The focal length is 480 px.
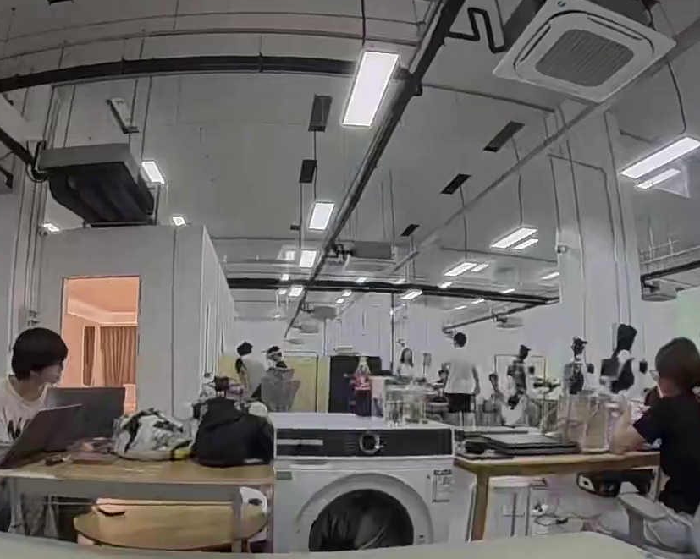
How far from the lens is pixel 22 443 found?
3.373ft

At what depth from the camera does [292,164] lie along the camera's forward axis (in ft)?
28.725

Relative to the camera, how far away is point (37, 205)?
5618 mm

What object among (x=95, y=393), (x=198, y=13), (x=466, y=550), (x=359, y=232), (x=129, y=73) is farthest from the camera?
(x=359, y=232)

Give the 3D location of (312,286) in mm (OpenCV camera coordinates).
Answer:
(-658, 115, 8628)

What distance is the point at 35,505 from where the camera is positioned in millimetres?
1258

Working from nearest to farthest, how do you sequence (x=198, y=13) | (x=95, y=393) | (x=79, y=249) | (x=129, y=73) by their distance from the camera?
(x=95, y=393) < (x=129, y=73) < (x=198, y=13) < (x=79, y=249)

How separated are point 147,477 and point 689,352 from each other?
6.191ft

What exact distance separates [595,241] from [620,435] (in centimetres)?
565.4

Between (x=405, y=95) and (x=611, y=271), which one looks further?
(x=611, y=271)

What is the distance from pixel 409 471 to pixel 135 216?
5666 mm

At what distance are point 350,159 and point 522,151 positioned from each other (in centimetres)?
305.9

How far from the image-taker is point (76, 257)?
5.829 meters

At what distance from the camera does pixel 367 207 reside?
948.6 cm

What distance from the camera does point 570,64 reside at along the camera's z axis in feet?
10.564

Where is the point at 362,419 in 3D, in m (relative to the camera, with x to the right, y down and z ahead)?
(0.050, 0.486, 1.634)

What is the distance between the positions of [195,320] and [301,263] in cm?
302.5

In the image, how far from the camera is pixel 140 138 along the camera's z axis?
7312 mm

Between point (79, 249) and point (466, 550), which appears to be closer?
point (466, 550)

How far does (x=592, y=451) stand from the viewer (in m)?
1.567

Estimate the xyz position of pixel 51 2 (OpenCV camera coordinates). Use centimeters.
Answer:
(-313.7, -343.1, 433.8)

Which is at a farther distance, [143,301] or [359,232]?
[359,232]

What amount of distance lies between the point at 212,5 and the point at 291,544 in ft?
18.421
